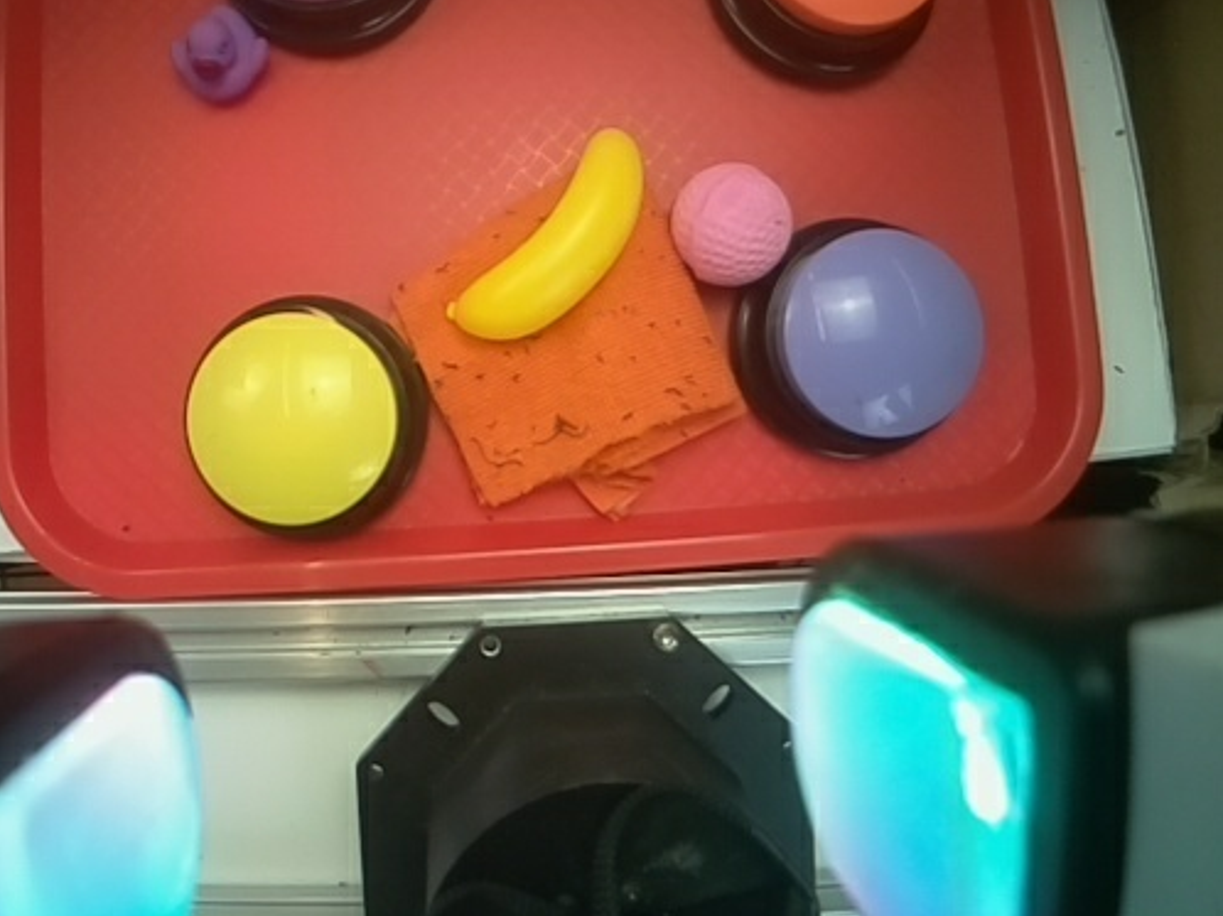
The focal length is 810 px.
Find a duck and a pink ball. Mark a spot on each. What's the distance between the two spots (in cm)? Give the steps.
Duck: at (214, 55), depth ~ 28.9 cm
Pink ball: at (730, 224), depth ~ 27.1 cm
Difference across the image ~ 19.3 cm
Depth difference = 28.9 - 27.1 = 1.8 cm
Total distance = sqrt(difference across the image**2 + depth difference**2) = sqrt(19.3**2 + 1.8**2) = 19.4 cm
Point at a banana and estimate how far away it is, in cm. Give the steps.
Pixel: (556, 239)
Opposite edges: (485, 337), (641, 157)
Apparent size = sqrt((641 - 485)**2 + (337 - 157)**2) = 238 px
Real size ~ 8.3 cm
Depth = focal length * real size / apparent size = 810 * 8.3 / 238 = 28.2 cm
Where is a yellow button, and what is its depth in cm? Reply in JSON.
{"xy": [303, 413], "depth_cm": 26.1}
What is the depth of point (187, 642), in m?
0.29
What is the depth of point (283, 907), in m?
0.29
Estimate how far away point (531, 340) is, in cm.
28.4
